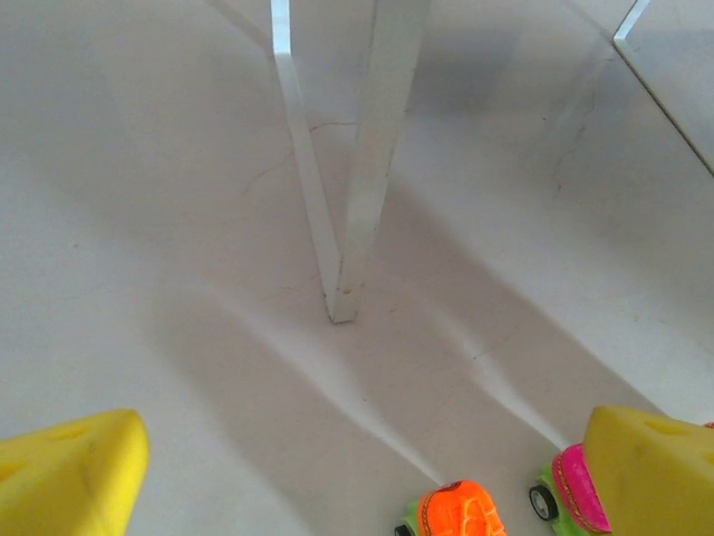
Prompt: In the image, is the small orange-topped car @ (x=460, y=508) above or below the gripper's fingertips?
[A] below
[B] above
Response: A

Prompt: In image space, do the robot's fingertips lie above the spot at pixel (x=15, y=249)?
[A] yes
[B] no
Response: B

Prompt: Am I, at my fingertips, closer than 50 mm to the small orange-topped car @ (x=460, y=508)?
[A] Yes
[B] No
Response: B

